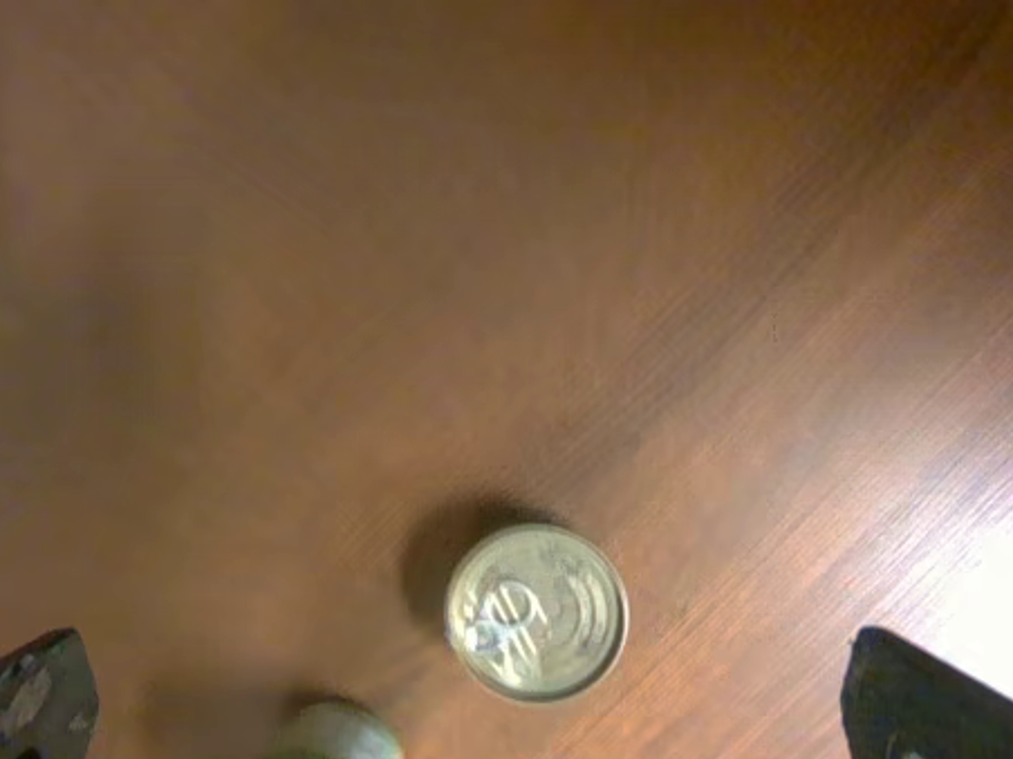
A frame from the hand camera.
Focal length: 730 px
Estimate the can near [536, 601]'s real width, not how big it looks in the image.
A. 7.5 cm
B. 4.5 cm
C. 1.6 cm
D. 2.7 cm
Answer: A. 7.5 cm
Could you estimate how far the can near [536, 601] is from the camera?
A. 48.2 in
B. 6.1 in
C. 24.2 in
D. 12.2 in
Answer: D. 12.2 in
